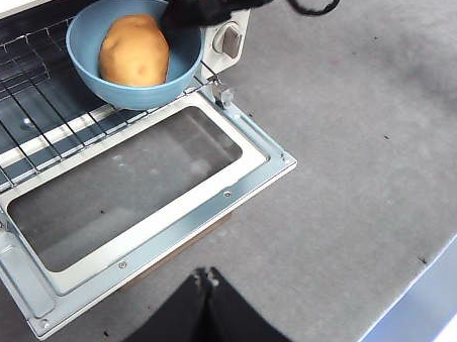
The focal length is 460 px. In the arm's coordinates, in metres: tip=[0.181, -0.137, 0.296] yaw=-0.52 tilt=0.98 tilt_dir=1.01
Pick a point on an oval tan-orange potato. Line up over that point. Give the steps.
Oval tan-orange potato: pixel (134, 49)
Spot straight below the gripper: below the picture
Gap right in the picture ≈ -0.053 m
Gap up in the picture ≈ 0.286 m
Picture right, in the arm's axes = (cos(yaw), sin(yaw)) = (cos(-0.52), sin(-0.52)) = (0.868, -0.497)
Picture up, in the arm's axes = (-sin(yaw), cos(yaw)) = (0.497, 0.868)
Move = gap right × picture right + gap up × picture up = -0.053 × (0.868, -0.497) + 0.286 × (0.497, 0.868) = (0.096, 0.275) m
Target = tip + move = (0.181, -0.137) + (0.096, 0.275) = (0.277, 0.138) m
Distance to move = √(0.096² + 0.275²) = 0.291 m
Lined up before moving (within 0.02 m)? 0.291 ≥ 0.02, so no
